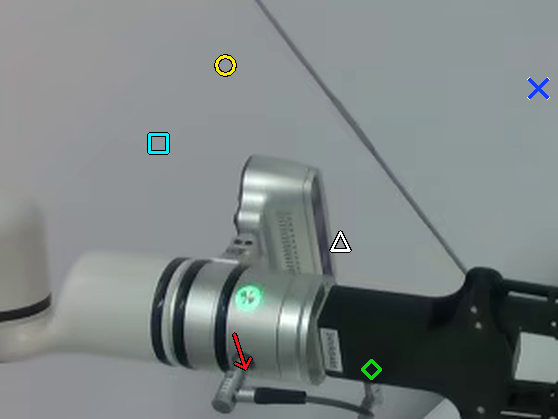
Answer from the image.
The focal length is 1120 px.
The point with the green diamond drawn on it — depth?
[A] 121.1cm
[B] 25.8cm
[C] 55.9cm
[C]
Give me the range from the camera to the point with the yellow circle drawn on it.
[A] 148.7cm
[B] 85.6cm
[B]
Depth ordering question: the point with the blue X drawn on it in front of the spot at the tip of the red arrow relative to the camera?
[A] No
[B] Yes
[A]
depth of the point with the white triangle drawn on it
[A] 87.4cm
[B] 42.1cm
[A]
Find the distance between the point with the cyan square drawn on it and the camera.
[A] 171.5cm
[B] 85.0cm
[B]
